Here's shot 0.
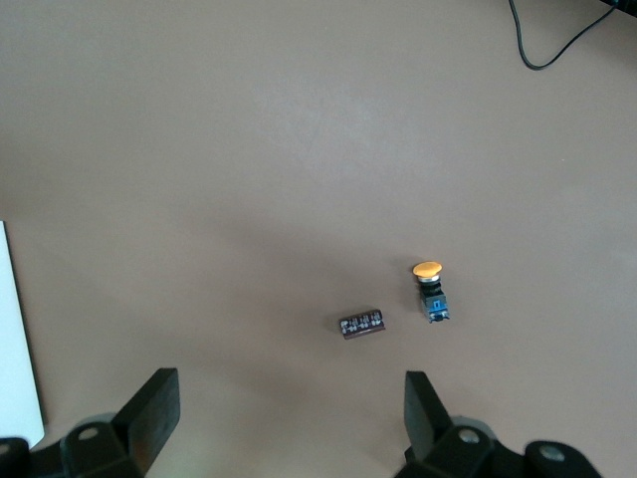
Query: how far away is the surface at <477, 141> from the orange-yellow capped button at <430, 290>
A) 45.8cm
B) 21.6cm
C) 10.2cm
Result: B) 21.6cm
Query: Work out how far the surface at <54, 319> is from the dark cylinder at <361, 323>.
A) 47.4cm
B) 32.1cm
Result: A) 47.4cm
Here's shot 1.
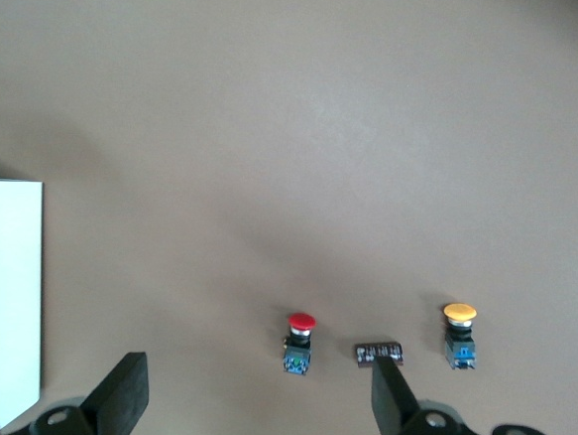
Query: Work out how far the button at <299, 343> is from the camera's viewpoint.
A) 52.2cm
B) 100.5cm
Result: A) 52.2cm
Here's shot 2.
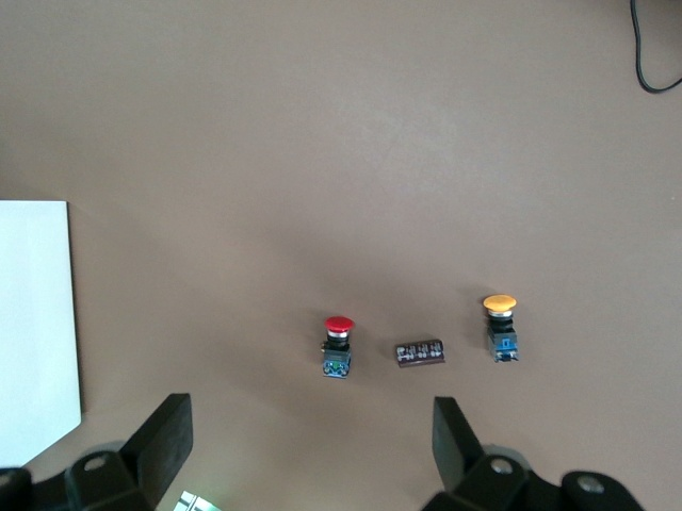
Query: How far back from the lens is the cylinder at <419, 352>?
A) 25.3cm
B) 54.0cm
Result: B) 54.0cm
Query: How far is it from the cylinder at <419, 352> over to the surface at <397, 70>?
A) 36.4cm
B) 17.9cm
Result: A) 36.4cm
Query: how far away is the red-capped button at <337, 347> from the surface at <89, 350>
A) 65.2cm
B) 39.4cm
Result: B) 39.4cm
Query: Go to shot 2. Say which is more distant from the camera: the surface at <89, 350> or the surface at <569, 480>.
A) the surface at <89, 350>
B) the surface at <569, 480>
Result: A) the surface at <89, 350>
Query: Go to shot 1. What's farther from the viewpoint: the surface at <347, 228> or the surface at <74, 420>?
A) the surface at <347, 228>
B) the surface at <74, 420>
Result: A) the surface at <347, 228>
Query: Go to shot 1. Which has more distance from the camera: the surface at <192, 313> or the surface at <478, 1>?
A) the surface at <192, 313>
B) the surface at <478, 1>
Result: A) the surface at <192, 313>
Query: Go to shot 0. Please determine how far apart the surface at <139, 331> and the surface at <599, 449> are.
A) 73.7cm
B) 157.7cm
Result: A) 73.7cm
